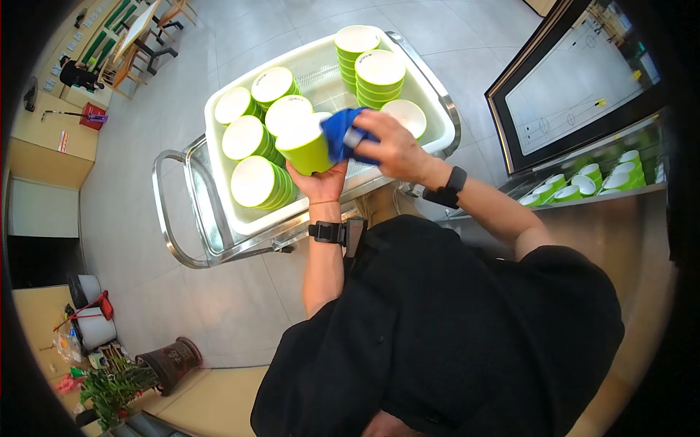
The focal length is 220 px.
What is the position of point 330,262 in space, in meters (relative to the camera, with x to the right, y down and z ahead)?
(-0.022, 0.087, 0.376)

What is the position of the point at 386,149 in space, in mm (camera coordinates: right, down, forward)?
(61, -87, 306)

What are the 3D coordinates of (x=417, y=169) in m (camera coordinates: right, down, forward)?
(0.110, -0.062, 0.316)

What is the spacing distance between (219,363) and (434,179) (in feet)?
6.068

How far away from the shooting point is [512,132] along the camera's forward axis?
0.923 meters

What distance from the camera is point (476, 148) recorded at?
120.2 centimetres

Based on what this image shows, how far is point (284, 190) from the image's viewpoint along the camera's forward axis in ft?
1.641

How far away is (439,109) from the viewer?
16.82 inches

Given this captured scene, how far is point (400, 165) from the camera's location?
12.29 inches

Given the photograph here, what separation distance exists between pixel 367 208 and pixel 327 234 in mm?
248

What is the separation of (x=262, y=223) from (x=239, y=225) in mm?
63

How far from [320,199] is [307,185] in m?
0.033

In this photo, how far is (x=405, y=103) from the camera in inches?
17.85

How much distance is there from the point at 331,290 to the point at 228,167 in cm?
35.1

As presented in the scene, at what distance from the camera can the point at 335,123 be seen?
0.309 meters

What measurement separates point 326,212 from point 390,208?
233mm

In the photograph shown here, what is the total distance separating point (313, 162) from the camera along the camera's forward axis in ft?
1.168

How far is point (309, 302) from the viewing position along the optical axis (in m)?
0.369
